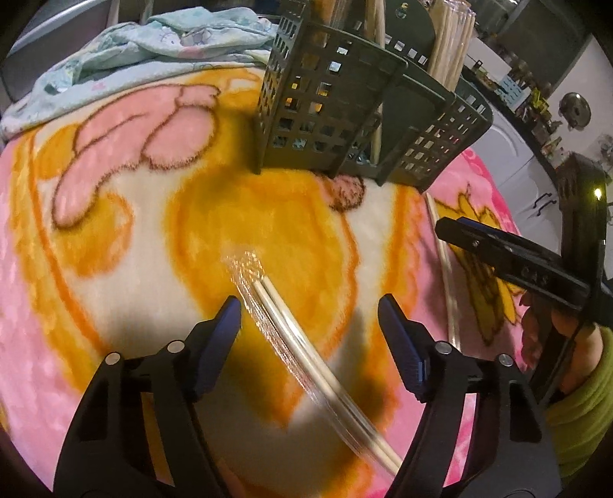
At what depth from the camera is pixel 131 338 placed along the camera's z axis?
3.30 inches

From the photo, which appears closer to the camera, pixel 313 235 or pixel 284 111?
pixel 284 111

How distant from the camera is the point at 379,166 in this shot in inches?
7.18

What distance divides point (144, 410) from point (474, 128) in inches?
11.41

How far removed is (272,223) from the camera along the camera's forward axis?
0.140 metres

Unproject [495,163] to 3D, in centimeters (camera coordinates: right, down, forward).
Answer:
(110.3, -46.9, 99.2)

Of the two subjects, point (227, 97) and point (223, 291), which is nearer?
point (223, 291)

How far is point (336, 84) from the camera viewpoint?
0.355 ft

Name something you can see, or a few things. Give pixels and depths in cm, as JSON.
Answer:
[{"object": "wrapped chopsticks", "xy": [291, 330], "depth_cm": 11.4}, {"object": "fuzzy blanket", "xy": [114, 238], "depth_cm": 10.1}]

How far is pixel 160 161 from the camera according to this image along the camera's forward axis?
13.2cm

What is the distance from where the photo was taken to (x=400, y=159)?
0.569 feet

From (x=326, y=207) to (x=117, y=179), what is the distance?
0.481 ft

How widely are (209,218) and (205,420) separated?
10.8 centimetres

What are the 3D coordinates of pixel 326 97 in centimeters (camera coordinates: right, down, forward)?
(1.1, -8.4, 11.6)

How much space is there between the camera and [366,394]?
0.362 feet

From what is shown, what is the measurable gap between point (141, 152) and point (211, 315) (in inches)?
4.93

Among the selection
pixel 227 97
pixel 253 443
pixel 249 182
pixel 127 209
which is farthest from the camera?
pixel 227 97

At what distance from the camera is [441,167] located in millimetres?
192
